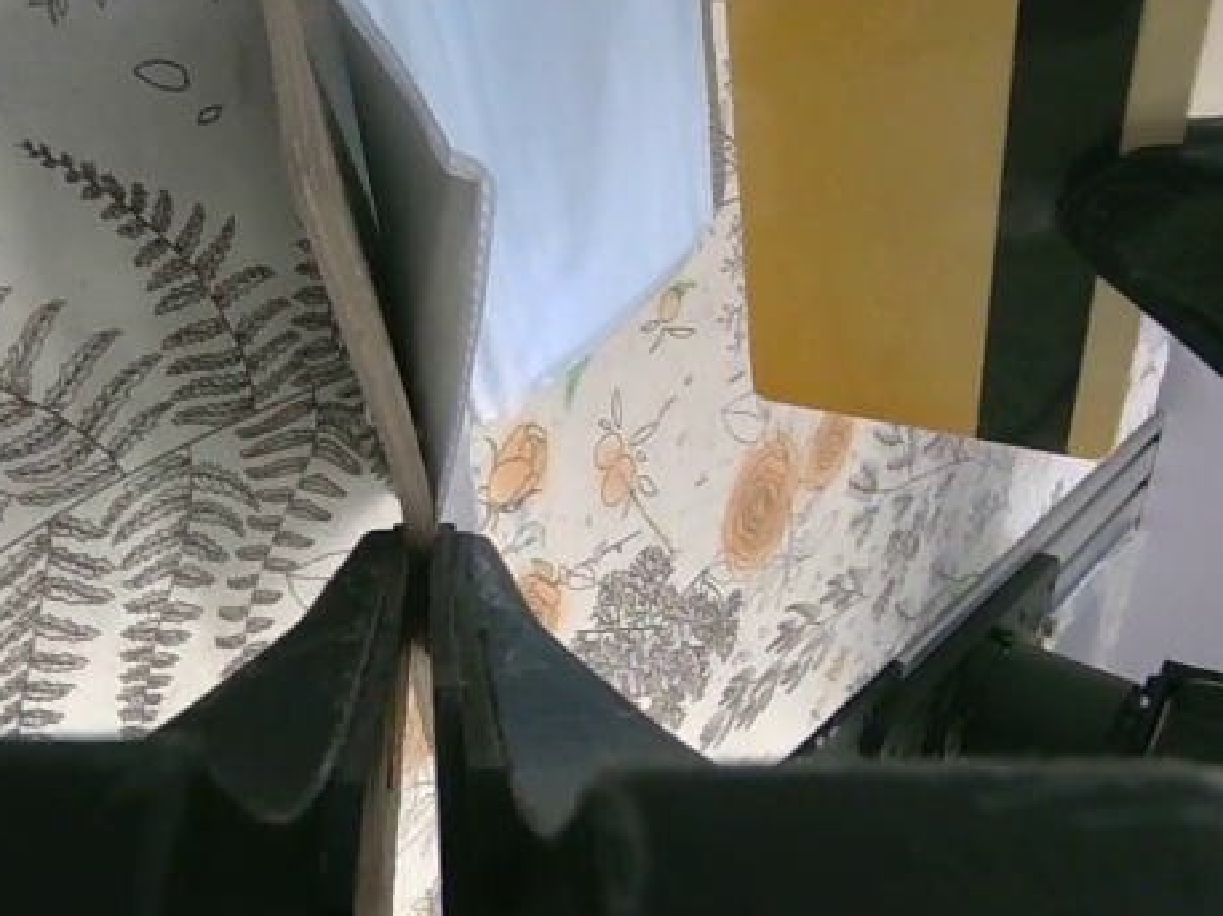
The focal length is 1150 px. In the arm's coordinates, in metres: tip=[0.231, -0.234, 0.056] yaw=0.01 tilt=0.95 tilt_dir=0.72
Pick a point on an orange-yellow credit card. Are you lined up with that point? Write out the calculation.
Orange-yellow credit card: at (965, 14)
Spot straight below the gripper: (208, 470)
Offset right in the picture ≈ 0.050 m
Offset up in the picture ≈ 0.068 m
Picture right, in the arm's axes = (cos(yaw), sin(yaw)) = (cos(0.01), sin(0.01)) = (1.000, 0.010)
Picture up, in the arm's axes = (-sin(yaw), cos(yaw)) = (-0.010, 1.000)
Move = offset right × picture right + offset up × picture up = 0.050 × (1.000, 0.010) + 0.068 × (-0.010, 1.000) = (0.049, 0.069) m
New position = tip + move = (0.231, -0.234) + (0.049, 0.069) = (0.280, -0.165) m
Length of the move = √(0.049² + 0.069²) = 0.085 m
Lined up (within 0.02 m)? 0.085 ≥ 0.02, so no
